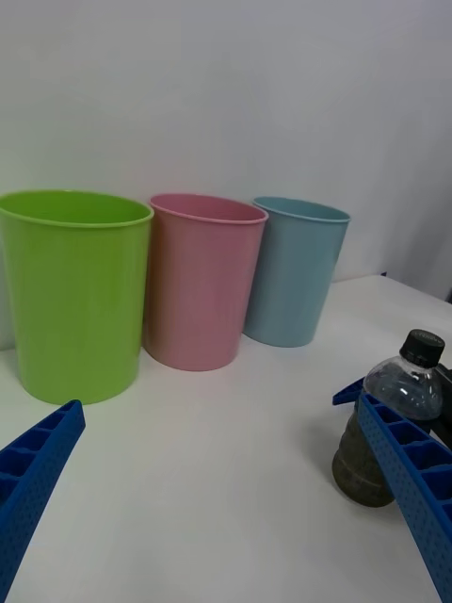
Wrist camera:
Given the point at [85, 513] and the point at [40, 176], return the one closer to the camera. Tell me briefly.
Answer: The point at [85, 513], it seems.
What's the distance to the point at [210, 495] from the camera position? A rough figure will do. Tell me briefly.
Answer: 13 inches.
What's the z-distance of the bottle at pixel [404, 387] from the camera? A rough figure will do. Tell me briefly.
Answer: It's roughly 12 inches from the lens.
